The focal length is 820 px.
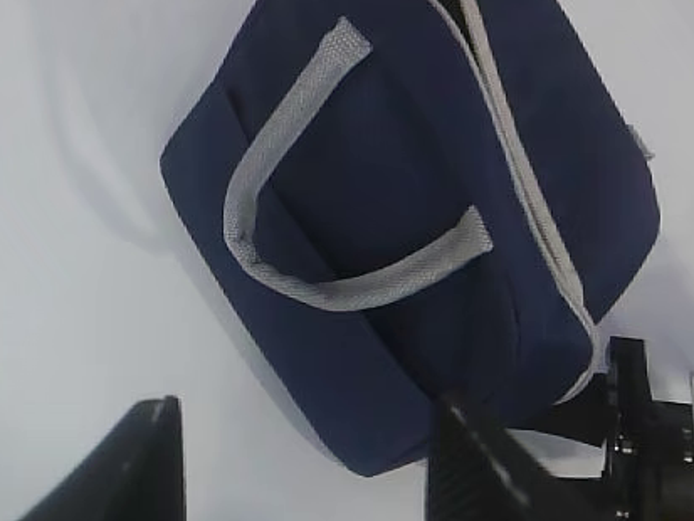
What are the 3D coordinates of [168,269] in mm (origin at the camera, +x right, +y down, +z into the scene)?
(-112, 6, 514)

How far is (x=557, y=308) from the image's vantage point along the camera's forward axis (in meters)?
0.36

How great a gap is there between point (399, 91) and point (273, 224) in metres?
0.10

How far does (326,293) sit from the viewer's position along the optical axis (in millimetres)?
398

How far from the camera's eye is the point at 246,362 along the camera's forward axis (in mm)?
508

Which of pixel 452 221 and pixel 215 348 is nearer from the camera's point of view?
pixel 452 221

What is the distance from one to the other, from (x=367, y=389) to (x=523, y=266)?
0.12m

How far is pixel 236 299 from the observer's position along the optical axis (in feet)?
1.61

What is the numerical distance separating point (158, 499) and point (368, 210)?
292 mm

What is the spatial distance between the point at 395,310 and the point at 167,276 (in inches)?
6.86

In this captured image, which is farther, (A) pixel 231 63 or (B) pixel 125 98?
(B) pixel 125 98

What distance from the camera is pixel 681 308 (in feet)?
2.05

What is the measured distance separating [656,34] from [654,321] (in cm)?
26.6

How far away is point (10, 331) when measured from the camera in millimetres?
470

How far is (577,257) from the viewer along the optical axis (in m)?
0.38

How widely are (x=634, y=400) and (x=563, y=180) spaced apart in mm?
125

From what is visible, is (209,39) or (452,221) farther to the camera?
(209,39)

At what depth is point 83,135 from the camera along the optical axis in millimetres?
528

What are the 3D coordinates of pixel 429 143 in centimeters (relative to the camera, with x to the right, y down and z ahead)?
(3.5, -4.9, 35.2)

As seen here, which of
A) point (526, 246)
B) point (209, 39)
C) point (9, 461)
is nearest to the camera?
point (526, 246)

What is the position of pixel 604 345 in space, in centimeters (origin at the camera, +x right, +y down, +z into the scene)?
(17.8, 5.9, 59.3)

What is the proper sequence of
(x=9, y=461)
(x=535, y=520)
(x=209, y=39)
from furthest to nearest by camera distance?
(x=209, y=39) → (x=9, y=461) → (x=535, y=520)

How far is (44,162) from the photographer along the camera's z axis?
1.684ft
